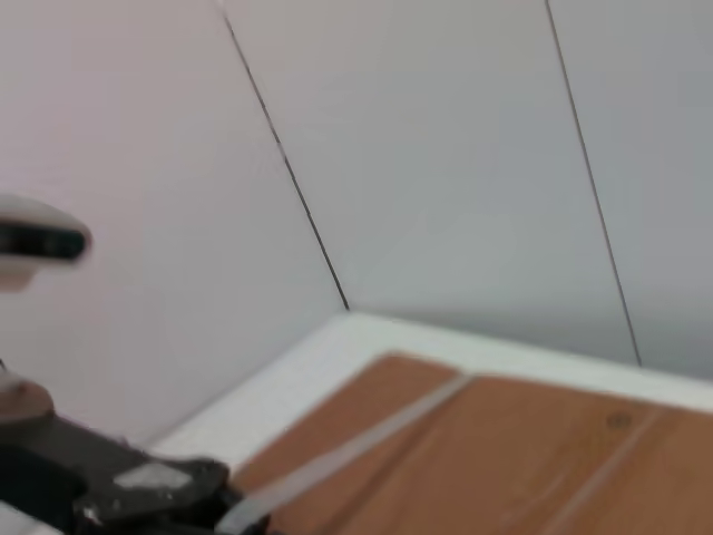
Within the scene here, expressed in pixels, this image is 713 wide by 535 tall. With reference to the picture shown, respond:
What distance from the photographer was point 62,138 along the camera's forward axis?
76.5 cm

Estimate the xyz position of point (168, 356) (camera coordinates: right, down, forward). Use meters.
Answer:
(-0.247, 0.110, 0.858)

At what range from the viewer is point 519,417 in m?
0.564

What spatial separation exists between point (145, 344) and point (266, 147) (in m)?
0.305

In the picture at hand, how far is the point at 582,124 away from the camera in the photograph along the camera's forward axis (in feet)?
2.001

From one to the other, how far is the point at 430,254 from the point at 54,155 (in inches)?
17.62

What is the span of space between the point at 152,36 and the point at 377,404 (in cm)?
51.1

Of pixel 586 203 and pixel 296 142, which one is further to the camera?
pixel 296 142

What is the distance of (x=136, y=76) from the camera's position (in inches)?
31.82

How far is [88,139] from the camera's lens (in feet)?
2.566

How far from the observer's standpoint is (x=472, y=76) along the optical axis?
66.0 cm

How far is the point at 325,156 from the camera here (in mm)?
873

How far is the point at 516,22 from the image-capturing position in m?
0.603

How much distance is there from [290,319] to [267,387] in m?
0.146

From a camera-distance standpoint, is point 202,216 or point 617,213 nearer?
point 617,213

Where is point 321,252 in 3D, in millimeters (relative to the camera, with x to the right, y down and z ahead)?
(-63, -25, 992)
